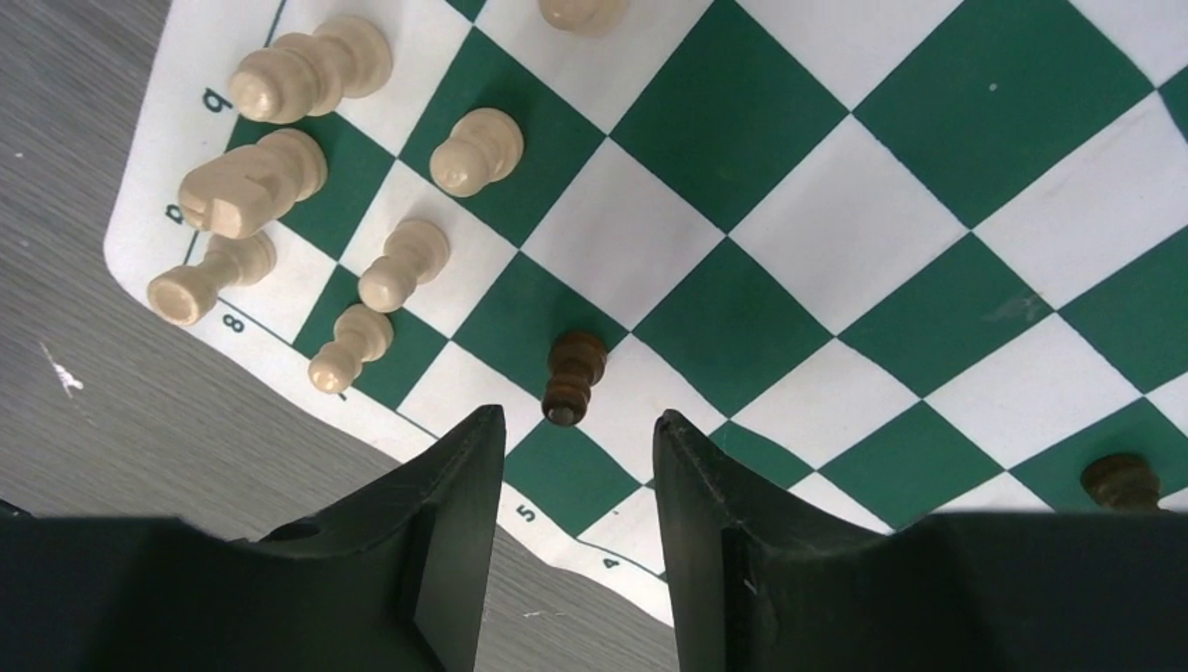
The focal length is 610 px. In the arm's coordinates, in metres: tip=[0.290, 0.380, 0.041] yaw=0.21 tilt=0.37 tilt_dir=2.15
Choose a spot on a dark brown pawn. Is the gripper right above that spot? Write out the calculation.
Dark brown pawn: at (579, 350)
Spot straight below the gripper: (574, 416)
Gap right in the image ≈ -0.001 m
Gap up in the image ≈ 0.008 m
Image right, in the arm's axes = (cos(yaw), sin(yaw)) = (cos(0.21), sin(0.21)) = (0.978, 0.208)
Image up, in the arm's axes = (-sin(yaw), cos(yaw)) = (-0.208, 0.978)
Move = gap right * image right + gap up * image up = -0.001 * (0.978, 0.208) + 0.008 * (-0.208, 0.978) = (-0.003, 0.008) m
Goal = tip + move = (0.290, 0.380) + (-0.003, 0.008) = (0.287, 0.388) m
Length of the move = sqrt((-0.003)^2 + 0.008^2) = 0.009 m
Lined up (within 0.02 m)? 0.009 < 0.02, so yes
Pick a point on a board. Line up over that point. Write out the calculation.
Board: at (839, 199)
Spot straight below the gripper: (574, 416)
Gap right in the image ≈ 0.058 m
Gap up in the image ≈ 0.051 m
Image right, in the arm's axes = (cos(yaw), sin(yaw)) = (cos(0.21), sin(0.21)) = (0.978, 0.208)
Image up, in the arm's axes = (-sin(yaw), cos(yaw)) = (-0.208, 0.978)
Move = gap right * image right + gap up * image up = 0.058 * (0.978, 0.208) + 0.051 * (-0.208, 0.978) = (0.046, 0.062) m
Goal = tip + move = (0.290, 0.380) + (0.046, 0.062) = (0.336, 0.442) m
Length of the move = sqrt(0.046^2 + 0.062^2) = 0.077 m
Lined up already (within 0.02 m)? 0.077 >= 0.02, so no
